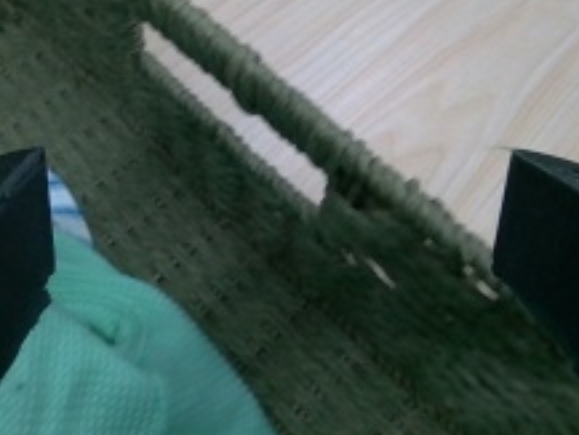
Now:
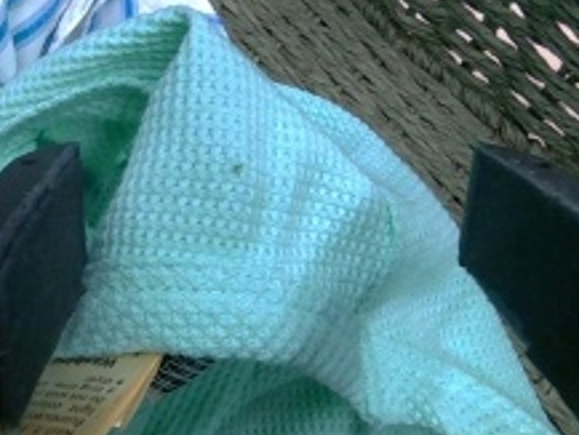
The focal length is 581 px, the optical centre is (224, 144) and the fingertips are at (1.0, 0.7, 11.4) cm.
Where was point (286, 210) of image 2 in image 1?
[63, 408]
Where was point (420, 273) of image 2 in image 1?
[199, 431]
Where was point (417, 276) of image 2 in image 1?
[196, 432]
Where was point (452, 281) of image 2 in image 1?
[237, 431]
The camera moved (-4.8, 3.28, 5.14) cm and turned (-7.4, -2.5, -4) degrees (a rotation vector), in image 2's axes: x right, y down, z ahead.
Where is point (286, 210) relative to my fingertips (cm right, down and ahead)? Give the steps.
In image 1: (63, 408)
Lens distortion: small
Corrected for the turn = (63, 408) rotated by (7.4, 2.5, 4) degrees = (82, 310)
Shift in x = 82 - 286 = -204 px
Pixels from centre = 82 - 224 = -142 px
Depth = (focal length * move right - pixels from centre * move ahead) / shift = (581 * (-4.8) - (-142) * 5.14) / (-204) = (-2788.8 - (-729.88)) / (-204) = -2058.92 / (-204) = 10.1 cm
Right of the camera = (x - centre x) * depth / focal length = (286 - 224) * 10.1 / 581 = 1.1 cm
Down from the camera = (y - centre y) * depth / focal length = (210 - 144) * 10.1 / 581 = 1.1 cm
From the fingertips = (right, down, depth) - fingertips = (1.1, 1.1, 10.1) - (1.0, 0.7, 11.4) = (0.1, 0.4, -1.3) cm
Between the fingers? yes
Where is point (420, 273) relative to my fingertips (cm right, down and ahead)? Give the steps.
In image 1: (199, 431)
Lens distortion: small
Corrected for the turn = (199, 431) rotated by (7.4, 2.5, 4) degrees = (209, 341)
Shift in x = 209 - 420 = -211 px
Pixels from centre = 209 - 224 = -15 px
Depth = (focal length * move right - pixels from centre * move ahead) / shift = (581 * (-4.8) - (-15) * 5.14) / (-211) = (-2788.8 - (-77.1)) / (-211) = -2711.7 / (-211) = 12.9 cm
Right of the camera = (x - centre x) * depth / focal length = (420 - 224) * 12.9 / 581 = 4.4 cm
Down from the camera = (y - centre y) * depth / focal length = (273 - 144) * 12.9 / 581 = 2.9 cm
From the fingertips = (right, down, depth) - fingertips = (4.4, 2.9, 12.9) - (1.0, 0.7, 11.4) = (3.4, 2.2, 1.5) cm
Between the fingers? no
